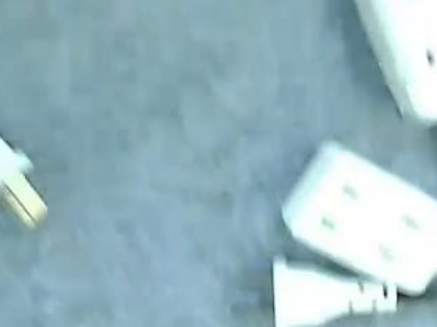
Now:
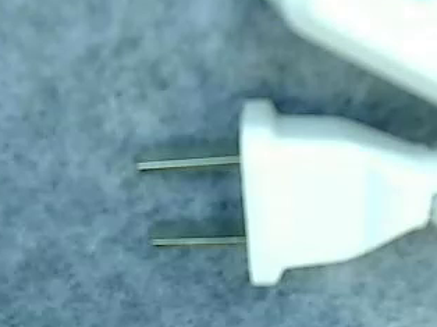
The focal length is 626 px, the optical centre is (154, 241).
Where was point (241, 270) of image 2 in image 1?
out of view
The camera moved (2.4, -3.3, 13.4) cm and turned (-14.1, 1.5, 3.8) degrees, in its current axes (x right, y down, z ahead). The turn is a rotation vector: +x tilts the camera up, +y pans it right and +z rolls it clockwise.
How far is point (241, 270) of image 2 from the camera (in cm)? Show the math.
Match in image 1: out of view, so can't triangulate
Depth by eye: about 11.3 cm
